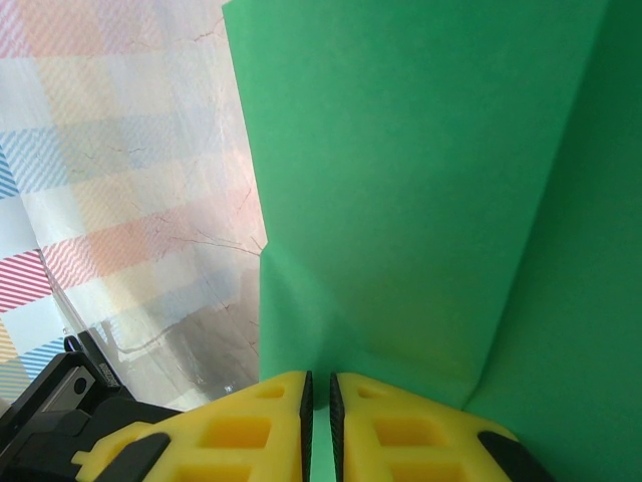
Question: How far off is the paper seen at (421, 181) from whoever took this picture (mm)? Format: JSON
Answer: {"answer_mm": 59}

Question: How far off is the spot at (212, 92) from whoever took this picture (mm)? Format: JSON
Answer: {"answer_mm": 95}

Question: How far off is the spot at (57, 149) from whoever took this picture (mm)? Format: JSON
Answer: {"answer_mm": 245}

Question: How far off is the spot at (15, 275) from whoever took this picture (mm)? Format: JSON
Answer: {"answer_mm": 586}

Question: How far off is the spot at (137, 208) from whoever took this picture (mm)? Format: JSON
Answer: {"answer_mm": 166}

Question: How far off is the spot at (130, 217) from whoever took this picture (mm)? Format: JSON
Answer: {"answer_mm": 178}

